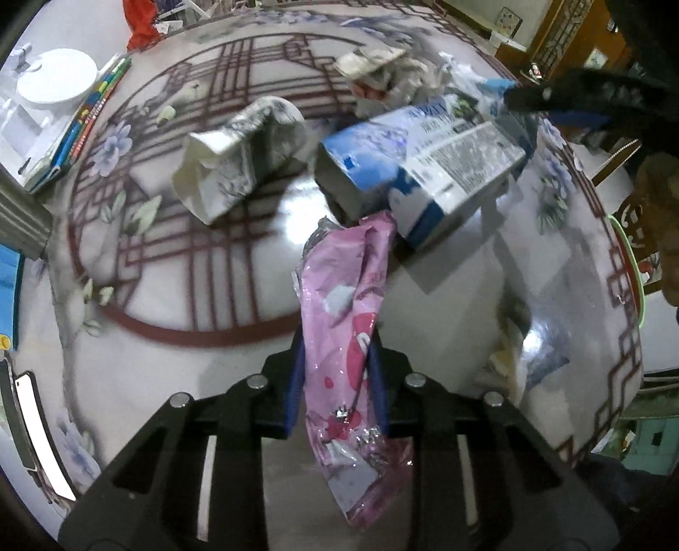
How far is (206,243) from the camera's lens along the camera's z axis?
0.165 m

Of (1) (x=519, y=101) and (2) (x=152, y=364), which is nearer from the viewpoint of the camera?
(1) (x=519, y=101)

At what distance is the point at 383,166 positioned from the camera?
5.69 inches

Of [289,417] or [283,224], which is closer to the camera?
[289,417]

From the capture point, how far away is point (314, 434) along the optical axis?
100 mm

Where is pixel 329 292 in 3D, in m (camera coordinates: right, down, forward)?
(-0.003, 0.011, 0.108)

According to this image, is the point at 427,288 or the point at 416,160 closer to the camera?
the point at 416,160

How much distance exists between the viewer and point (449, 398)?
0.218ft

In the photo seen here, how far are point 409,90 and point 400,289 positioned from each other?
149 mm

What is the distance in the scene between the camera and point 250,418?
0.198ft

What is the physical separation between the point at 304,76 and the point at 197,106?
119mm

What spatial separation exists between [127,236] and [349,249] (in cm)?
18.6

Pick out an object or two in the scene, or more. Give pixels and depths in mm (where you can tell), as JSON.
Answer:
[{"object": "crumpled paper carton", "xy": [242, 157], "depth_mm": 156}, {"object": "phone", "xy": [38, 441]}, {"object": "pink plastic wrapper", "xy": [346, 305], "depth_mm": 107}, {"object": "blue-and-white toothpaste box", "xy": [418, 170], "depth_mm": 126}]

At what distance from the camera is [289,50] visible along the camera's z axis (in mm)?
251

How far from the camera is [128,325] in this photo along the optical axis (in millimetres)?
143

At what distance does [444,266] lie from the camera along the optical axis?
167mm

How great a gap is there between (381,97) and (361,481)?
9.57 inches

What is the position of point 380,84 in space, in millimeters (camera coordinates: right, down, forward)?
(32, -139, 163)
